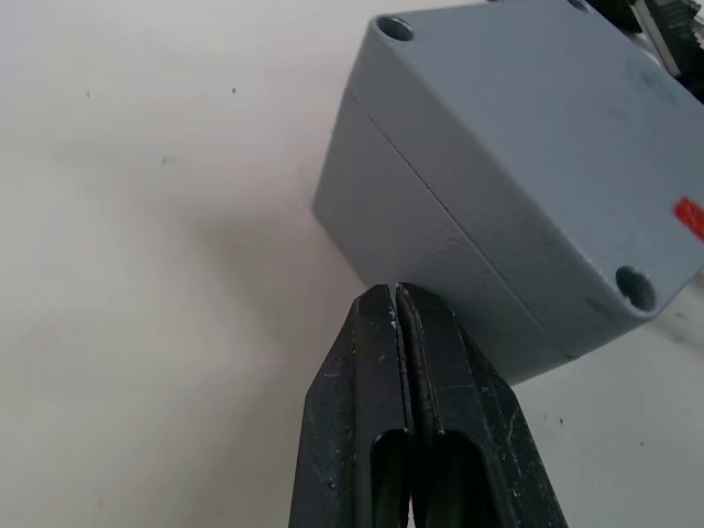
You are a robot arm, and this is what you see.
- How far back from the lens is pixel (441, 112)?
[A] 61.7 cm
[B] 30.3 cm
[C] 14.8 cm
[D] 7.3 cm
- [D] 7.3 cm
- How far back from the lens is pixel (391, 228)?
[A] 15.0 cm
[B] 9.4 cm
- [B] 9.4 cm
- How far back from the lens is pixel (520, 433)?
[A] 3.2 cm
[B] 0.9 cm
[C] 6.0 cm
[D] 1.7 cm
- [C] 6.0 cm
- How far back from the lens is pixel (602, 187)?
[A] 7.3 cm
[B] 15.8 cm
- [A] 7.3 cm
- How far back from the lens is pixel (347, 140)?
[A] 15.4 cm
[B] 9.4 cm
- [B] 9.4 cm
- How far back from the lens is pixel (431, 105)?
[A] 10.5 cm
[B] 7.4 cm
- [B] 7.4 cm
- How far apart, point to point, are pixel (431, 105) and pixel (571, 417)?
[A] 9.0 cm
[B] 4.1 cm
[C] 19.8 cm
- [A] 9.0 cm
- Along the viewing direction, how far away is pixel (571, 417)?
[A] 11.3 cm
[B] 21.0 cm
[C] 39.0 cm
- [A] 11.3 cm
